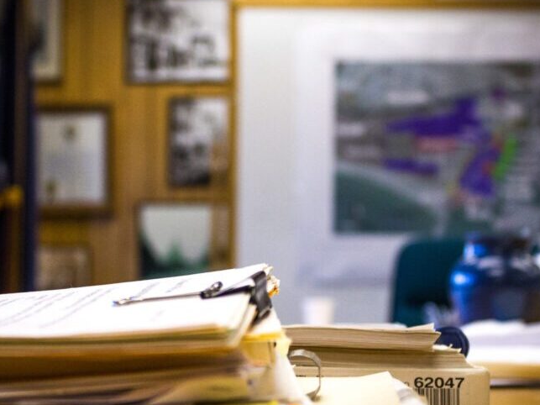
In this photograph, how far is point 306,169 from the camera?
2.86 m

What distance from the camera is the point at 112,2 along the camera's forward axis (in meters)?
3.35

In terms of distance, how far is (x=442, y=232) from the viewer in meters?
2.88

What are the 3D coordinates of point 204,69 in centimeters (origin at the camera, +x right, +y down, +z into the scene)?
(-28, -56, 330)

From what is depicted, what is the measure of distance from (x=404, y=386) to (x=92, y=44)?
3.09 metres

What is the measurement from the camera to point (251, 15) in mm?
2877

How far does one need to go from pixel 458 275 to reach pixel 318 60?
1844mm

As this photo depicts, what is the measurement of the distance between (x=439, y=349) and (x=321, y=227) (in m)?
2.28

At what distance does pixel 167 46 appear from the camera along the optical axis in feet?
10.9

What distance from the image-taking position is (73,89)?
131 inches

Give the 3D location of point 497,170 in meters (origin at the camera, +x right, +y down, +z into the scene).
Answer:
(0.83, -0.12, 2.91)

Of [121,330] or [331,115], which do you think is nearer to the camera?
[121,330]

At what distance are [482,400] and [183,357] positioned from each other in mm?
252

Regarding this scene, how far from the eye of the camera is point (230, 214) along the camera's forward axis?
283cm

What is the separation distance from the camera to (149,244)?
3273 millimetres

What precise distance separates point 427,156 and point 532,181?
0.38 meters

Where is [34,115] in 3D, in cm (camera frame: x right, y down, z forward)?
(-85, -31, 279)

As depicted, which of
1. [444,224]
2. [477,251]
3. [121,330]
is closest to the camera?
[121,330]

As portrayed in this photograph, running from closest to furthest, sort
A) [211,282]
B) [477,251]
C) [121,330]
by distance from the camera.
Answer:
[121,330]
[211,282]
[477,251]

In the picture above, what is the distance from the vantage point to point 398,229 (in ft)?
9.34

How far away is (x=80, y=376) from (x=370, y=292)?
2.50 metres

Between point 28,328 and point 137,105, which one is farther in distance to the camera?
point 137,105

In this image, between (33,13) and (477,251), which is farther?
(33,13)
